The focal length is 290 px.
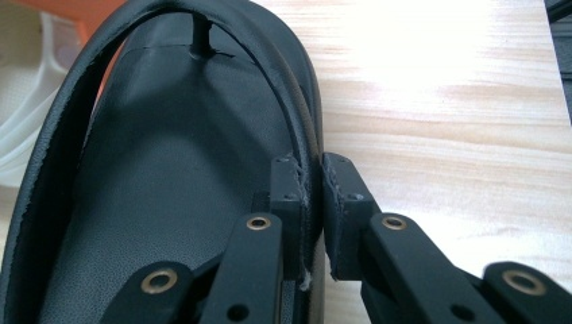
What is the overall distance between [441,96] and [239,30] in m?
0.166

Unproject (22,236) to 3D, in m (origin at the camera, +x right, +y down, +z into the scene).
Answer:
(-0.124, 0.035, 0.138)

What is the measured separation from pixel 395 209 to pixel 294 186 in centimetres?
12.0

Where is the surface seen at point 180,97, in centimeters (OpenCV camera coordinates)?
(-6.5, -4.0, 18.3)

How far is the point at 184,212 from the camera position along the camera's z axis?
155mm

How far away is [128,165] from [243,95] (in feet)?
0.260

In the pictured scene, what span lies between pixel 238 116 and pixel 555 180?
19.0cm

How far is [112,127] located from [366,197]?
16.9cm

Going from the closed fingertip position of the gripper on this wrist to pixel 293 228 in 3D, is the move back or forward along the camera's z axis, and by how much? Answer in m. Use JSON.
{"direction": "back", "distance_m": 0.033}

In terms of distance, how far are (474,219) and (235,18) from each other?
16.8 centimetres

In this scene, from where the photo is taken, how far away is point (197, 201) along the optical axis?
15.6 centimetres

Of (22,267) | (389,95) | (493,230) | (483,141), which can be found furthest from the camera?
(389,95)

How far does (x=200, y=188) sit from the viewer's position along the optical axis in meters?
0.160

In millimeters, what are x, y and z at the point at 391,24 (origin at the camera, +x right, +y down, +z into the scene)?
(93, -120, 253)

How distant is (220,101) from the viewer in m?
0.176

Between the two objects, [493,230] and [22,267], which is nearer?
[22,267]

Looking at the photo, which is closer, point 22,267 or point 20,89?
point 22,267

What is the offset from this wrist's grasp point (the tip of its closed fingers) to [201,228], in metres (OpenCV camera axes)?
(-0.051, 0.025, 0.035)

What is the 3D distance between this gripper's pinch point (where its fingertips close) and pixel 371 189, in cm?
9.2

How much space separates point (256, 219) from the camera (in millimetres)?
74

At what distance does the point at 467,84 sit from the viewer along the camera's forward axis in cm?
21.2

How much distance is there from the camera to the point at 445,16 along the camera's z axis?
245mm

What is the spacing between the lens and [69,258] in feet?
0.510

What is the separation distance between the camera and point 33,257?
0.143m

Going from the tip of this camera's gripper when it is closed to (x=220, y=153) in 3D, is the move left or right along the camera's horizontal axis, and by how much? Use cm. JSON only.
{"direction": "left", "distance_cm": 4.5}

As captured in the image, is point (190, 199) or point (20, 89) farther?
point (20, 89)

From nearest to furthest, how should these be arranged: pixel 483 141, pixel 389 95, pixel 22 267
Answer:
pixel 22 267 < pixel 483 141 < pixel 389 95
